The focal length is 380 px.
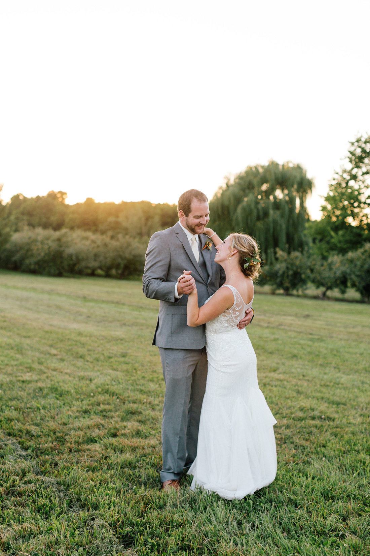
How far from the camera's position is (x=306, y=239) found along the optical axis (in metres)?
23.3

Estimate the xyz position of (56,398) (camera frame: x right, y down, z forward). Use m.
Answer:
(-1.60, 1.50, 4.74)

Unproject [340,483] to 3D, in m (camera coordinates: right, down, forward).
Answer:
(1.24, 1.63, 3.03)

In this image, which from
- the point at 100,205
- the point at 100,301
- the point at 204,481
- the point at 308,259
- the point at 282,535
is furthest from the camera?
the point at 100,205

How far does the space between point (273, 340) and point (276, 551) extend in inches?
272

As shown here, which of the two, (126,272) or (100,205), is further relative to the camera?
(100,205)

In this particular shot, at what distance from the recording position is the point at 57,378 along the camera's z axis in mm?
5477

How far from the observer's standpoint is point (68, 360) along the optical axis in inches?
258

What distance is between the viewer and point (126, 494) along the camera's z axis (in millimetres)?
2799

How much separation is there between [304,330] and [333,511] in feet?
27.3

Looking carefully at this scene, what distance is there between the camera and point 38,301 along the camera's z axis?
14.3 m

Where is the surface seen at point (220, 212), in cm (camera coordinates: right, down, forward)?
(223, -408, 2375)

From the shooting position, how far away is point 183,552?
2.24 metres

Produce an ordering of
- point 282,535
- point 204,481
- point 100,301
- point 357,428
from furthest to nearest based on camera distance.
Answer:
point 100,301
point 357,428
point 204,481
point 282,535

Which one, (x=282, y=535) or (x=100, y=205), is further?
(x=100, y=205)

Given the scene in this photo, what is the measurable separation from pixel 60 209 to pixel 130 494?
200ft

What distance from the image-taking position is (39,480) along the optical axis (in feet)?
9.82

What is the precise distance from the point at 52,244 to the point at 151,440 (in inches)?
1225

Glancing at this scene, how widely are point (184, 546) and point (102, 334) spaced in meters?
6.88

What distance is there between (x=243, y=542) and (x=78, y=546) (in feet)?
3.27

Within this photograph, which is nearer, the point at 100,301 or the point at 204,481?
the point at 204,481

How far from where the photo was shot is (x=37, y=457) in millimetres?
3381

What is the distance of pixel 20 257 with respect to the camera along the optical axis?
33219mm
